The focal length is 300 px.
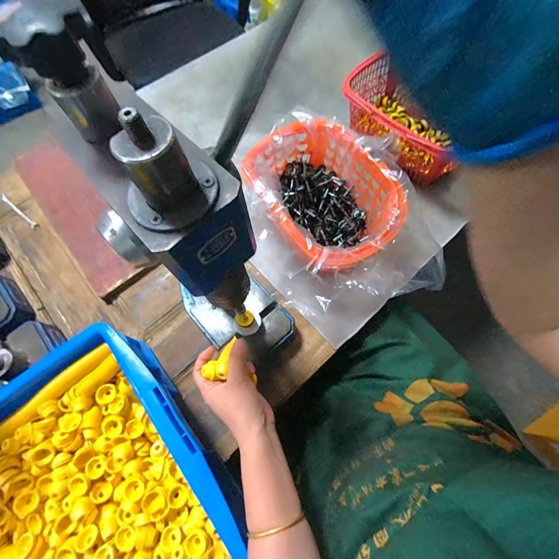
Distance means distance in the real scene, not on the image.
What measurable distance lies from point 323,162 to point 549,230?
0.39 m

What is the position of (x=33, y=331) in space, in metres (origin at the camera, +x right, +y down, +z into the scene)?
(-0.408, 0.085, 0.490)

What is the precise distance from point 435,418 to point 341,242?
30.8cm

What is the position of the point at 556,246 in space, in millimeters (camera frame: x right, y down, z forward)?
(219, -26, 235)

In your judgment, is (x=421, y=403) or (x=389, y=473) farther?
(x=421, y=403)

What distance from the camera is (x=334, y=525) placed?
1.120ft

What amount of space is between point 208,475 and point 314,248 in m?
0.31

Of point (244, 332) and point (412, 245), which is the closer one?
point (244, 332)

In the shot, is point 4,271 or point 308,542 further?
point 4,271

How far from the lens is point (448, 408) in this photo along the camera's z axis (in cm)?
43.2

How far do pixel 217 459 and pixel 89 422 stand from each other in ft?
0.59

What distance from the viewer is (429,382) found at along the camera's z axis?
0.46 m

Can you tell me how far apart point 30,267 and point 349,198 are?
63.5 centimetres

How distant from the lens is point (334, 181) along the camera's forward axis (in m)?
0.55

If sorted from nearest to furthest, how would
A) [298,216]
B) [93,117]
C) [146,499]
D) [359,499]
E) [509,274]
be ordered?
1. [93,117]
2. [509,274]
3. [359,499]
4. [146,499]
5. [298,216]

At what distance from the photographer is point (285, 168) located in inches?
22.08

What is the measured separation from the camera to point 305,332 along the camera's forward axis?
51.1cm

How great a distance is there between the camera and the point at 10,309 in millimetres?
506

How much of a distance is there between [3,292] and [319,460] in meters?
0.60

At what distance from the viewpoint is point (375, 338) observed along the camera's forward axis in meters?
0.53

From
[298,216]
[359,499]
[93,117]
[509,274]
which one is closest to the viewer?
[93,117]

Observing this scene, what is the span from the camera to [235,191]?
0.588ft

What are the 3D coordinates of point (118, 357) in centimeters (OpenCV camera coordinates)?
(-21.3, 10.4, 39.2)
